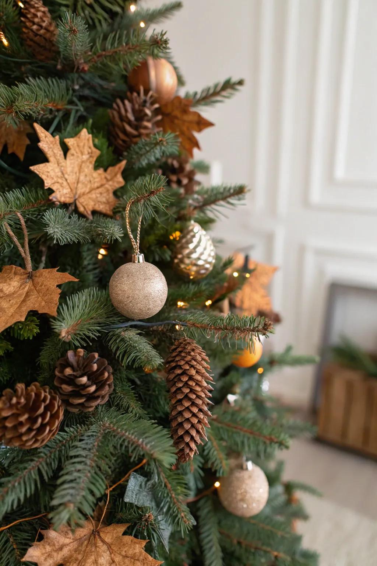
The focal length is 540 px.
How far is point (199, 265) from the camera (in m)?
0.670
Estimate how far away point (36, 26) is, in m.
0.587
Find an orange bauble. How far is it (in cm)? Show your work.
Pixel: (155, 79)
Edge pixels: (133, 68), (176, 88)
Apparent size = sqrt((176 - 133)^2 + (88 - 68)^2) = 47 px
Physical size: about 6.0 cm
Depth = focal length * physical size / apparent size = 540 * 6.0 / 47 = 68.9 cm
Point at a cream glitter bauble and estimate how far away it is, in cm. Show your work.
Pixel: (138, 289)
Edge pixels: (133, 256), (142, 318)
Apparent size = sqrt((142 - 133)^2 + (318 - 256)^2) = 63 px
Physical size: about 6.2 cm
Depth = focal length * physical size / apparent size = 540 * 6.2 / 63 = 53.1 cm
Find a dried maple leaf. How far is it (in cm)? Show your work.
Pixel: (77, 174)
Edge pixels: (34, 127), (113, 206)
Apparent size = sqrt((113 - 34)^2 + (206 - 127)^2) = 112 px
Physical size: about 12.7 cm
Depth = focal length * physical size / apparent size = 540 * 12.7 / 112 = 61.2 cm
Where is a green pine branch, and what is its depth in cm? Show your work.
Pixel: (225, 326)
Edge pixels: (179, 320), (271, 330)
Apparent size = sqrt((271 - 179)^2 + (330 - 320)^2) = 93 px
Physical size: about 9.2 cm
Depth = focal length * physical size / apparent size = 540 * 9.2 / 93 = 53.4 cm
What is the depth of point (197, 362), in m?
0.531
